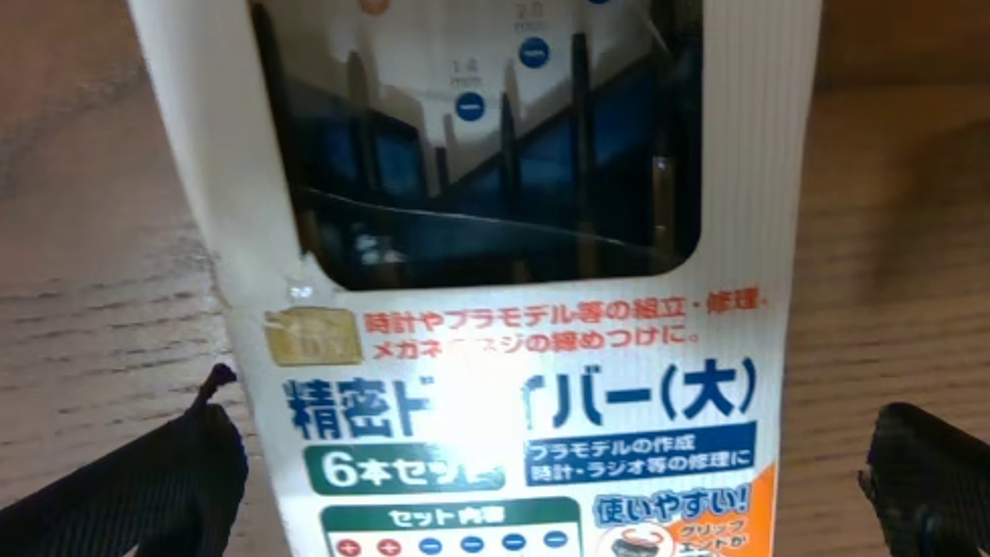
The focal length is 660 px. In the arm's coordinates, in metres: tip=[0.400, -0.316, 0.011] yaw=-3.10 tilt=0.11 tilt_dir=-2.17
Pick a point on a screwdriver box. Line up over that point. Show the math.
Screwdriver box: pixel (481, 47)
Going straight down, the gripper lands at: (548, 459)
Offset right in the picture ~ -0.008 m
Offset up in the picture ~ 0.057 m
Picture right, in the arm's axes = (cos(yaw), sin(yaw)) = (cos(-3.10), sin(-3.10)) = (-0.999, -0.042)
Picture up, in the arm's axes = (-sin(yaw), cos(yaw)) = (0.042, -0.999)
Move = offset right * picture right + offset up * picture up = -0.008 * (-0.999, -0.042) + 0.057 * (0.042, -0.999) = (0.010, -0.057) m
Target = tip + move = (0.400, -0.316) + (0.010, -0.057) = (0.410, -0.373) m
Length of the move = sqrt(0.010**2 + (-0.057)**2) = 0.058 m
Lined up already (within 0.02 m)? 0.058 >= 0.02, so no
